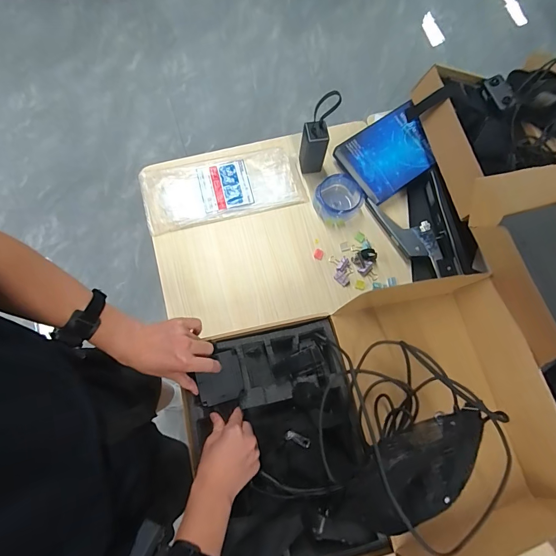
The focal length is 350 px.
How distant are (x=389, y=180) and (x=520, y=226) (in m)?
0.291

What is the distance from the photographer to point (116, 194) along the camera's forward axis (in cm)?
158.8

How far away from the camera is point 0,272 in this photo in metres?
0.392

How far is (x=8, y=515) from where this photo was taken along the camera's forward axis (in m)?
0.274

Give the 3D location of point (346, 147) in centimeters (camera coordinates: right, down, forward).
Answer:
(16.2, -30.8, 83.6)

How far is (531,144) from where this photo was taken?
0.827m

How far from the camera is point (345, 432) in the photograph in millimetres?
543

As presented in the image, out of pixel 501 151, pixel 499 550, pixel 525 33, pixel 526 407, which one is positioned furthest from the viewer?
pixel 525 33

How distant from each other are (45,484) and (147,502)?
0.214 metres

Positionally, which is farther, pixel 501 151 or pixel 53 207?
pixel 53 207

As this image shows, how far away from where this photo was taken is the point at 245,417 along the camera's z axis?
583 mm

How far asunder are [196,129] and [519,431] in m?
1.645

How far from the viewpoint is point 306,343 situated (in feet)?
2.044

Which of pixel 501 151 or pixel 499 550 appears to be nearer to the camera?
pixel 499 550

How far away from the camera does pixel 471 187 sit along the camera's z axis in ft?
2.085

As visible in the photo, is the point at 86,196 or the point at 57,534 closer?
the point at 57,534

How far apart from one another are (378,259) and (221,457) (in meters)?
0.537

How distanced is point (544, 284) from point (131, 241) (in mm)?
1509

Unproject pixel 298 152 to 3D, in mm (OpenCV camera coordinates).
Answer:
(51, -314, 884)

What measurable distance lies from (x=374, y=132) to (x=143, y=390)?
2.547 feet

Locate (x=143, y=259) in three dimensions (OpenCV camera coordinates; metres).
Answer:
(-0.607, -0.085, 1.603)

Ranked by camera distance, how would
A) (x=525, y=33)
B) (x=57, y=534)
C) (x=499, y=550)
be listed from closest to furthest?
(x=57, y=534), (x=499, y=550), (x=525, y=33)

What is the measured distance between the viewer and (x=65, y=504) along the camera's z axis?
0.335 m
